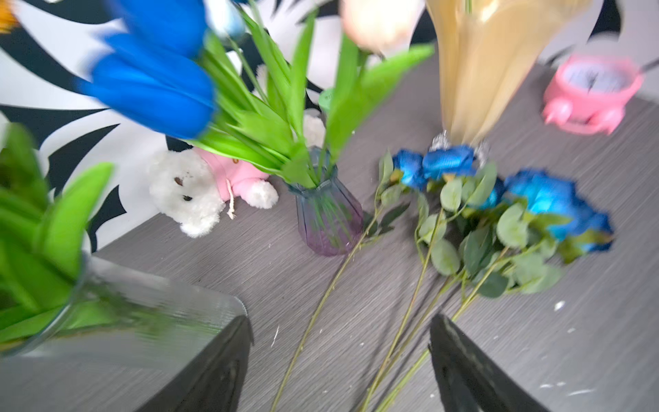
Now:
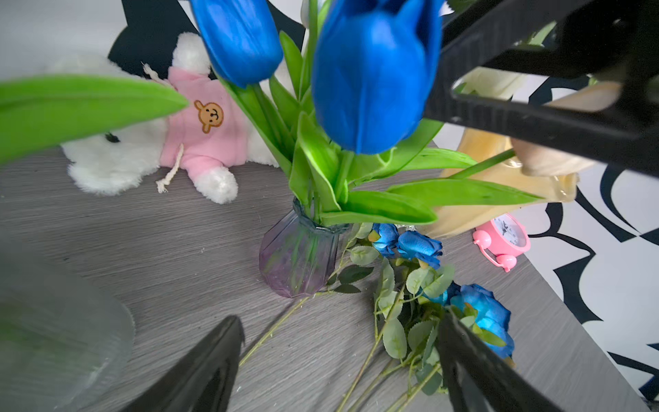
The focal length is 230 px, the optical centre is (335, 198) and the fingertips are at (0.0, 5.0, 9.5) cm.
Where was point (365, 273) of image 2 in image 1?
[400, 211]
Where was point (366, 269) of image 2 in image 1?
[404, 207]
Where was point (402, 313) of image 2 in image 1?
[448, 231]
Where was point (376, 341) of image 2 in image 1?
[424, 266]
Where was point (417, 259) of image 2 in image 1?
[444, 175]
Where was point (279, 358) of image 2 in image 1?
[346, 303]
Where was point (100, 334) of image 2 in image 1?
[219, 315]
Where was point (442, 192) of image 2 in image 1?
[347, 114]
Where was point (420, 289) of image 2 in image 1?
[462, 202]
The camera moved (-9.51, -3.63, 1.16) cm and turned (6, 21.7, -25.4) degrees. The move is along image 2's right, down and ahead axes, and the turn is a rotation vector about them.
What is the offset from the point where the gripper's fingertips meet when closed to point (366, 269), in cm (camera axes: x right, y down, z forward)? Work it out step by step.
Same point in image 1: (404, 207)
Lens distortion: small
Corrected for the turn = (404, 207) rotated by (-6, -21.7, 25.4) degrees = (302, 239)
Parallax in x = 302 - 366 = -64 px
Pixels from centre = 302 - 335 = -33 px
Depth = (focal length * move right - pixels from centre * move ahead) / parallax = (230 * (-9.51) - (-33) * 1.16) / (-64) = (-2187.3 - (-38.28)) / (-64) = -2149.02 / (-64) = 33.6 cm
Right of the camera: about 4.5 cm
Down from the camera: about 9.7 cm
Offset = (right, down, depth) - fingertips = (4.5, 9.7, 33.6) - (0.0, 5.0, 9.5) = (4.5, 4.7, 24.1) cm
Between the fingers? no
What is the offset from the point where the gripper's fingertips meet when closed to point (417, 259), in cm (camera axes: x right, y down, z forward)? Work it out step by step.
Same point in image 1: (444, 175)
Lens distortion: small
Corrected for the turn = (444, 175) rotated by (-6, -21.7, 25.4) degrees = (347, 226)
Parallax in x = 347 - 417 = -70 px
Pixels from centre = 347 - 335 = 12 px
Depth = (focal length * move right - pixels from centre * move ahead) / parallax = (230 * (-9.51) - 12 * 1.16) / (-70) = (-2187.3 - 13.92) / (-70) = -2201.22 / (-70) = 31.4 cm
Right of the camera: about 11.1 cm
Down from the camera: about 7.8 cm
Offset = (right, down, depth) - fingertips = (11.1, 7.8, 31.4) - (0.0, 5.0, 9.5) = (11.1, 2.8, 21.9) cm
Between the fingers? no
